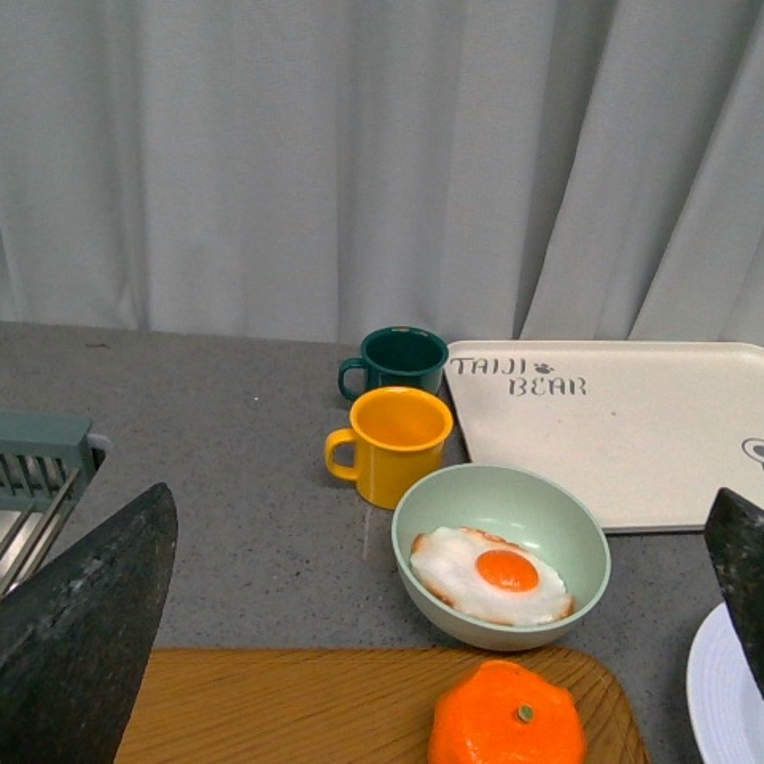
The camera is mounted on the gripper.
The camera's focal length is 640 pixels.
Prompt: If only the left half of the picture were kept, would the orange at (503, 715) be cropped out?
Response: Yes.

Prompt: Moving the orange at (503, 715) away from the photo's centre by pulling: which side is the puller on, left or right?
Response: Right.

